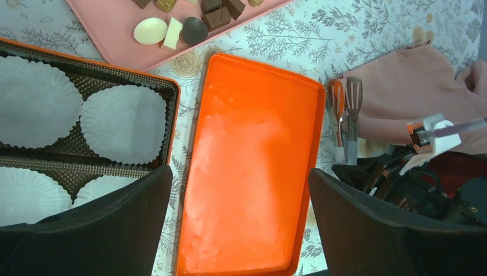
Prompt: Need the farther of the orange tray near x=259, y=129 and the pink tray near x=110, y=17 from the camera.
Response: The orange tray is farther.

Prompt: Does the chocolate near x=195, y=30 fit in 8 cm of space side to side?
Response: Yes.

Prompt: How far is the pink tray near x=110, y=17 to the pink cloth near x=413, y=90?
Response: I get 53.2 cm.

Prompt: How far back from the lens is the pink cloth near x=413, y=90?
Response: Approximately 48.6 cm.

